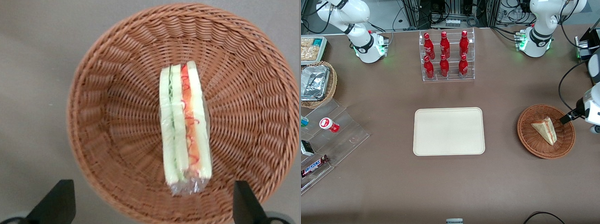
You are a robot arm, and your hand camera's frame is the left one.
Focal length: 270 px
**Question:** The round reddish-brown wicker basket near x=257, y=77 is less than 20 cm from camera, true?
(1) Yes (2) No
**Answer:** (2)

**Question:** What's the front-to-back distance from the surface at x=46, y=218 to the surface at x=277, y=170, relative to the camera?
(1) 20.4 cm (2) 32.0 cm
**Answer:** (1)

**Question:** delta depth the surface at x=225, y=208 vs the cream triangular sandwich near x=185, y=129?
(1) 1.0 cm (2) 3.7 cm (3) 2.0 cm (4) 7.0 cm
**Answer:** (4)

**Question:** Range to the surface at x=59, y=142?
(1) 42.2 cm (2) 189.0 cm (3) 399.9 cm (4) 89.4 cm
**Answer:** (1)

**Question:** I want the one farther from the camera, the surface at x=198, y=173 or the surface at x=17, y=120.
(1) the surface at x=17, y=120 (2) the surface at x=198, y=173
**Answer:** (1)

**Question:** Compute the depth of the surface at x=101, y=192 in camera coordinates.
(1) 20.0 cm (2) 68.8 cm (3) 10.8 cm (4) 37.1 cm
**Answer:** (4)

